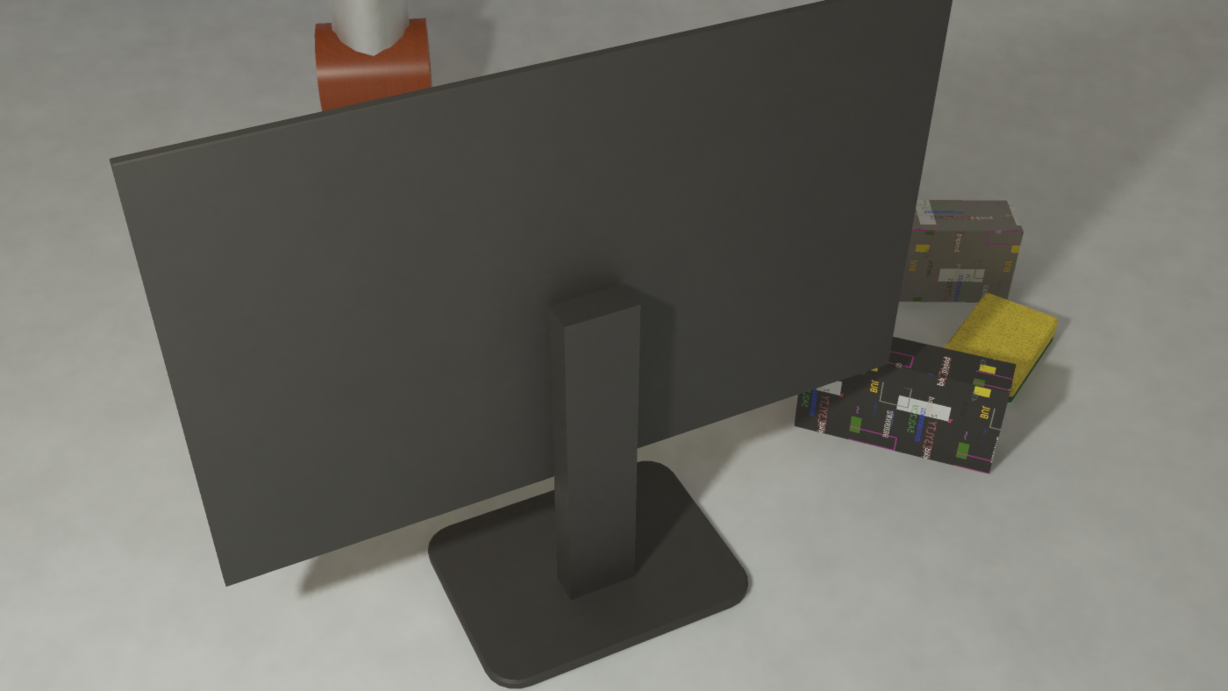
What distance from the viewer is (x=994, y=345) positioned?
49.26 inches

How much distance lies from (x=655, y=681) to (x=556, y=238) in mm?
350

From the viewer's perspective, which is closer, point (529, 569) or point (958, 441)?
point (529, 569)

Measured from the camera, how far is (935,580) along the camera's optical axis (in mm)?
1066

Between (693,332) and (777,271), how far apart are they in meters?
0.075

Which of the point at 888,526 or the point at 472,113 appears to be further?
the point at 888,526

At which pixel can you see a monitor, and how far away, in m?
(536, 306), 0.879 m

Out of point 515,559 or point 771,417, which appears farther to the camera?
point 771,417

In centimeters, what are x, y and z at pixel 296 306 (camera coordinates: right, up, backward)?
(-18.8, 2.3, -79.5)

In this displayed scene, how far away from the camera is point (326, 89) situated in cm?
142.0

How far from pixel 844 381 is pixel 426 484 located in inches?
15.74

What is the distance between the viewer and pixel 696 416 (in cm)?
101.7

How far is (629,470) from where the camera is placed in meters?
0.977

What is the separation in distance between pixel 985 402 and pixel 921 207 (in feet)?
0.907

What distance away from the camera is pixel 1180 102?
5.445ft

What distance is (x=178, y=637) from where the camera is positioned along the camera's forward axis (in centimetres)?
101.9

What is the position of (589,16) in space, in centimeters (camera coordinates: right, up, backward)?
(-3.4, 44.9, -183.3)

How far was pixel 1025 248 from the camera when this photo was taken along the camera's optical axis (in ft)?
4.650
